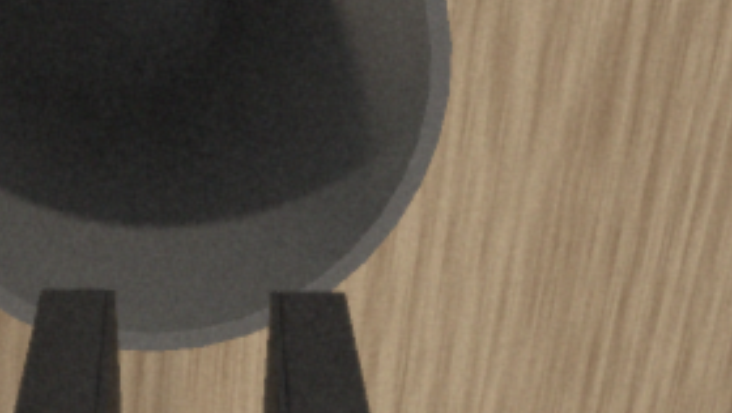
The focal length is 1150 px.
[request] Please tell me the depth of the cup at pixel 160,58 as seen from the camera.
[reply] ~24.2 cm
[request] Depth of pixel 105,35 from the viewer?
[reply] ~23.7 cm
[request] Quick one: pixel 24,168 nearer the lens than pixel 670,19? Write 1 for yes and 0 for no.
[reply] 1
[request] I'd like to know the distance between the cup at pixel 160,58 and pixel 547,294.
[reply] ~11.5 cm
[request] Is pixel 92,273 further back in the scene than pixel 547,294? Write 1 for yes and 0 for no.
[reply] 0
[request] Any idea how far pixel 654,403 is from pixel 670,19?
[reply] ~10.2 cm
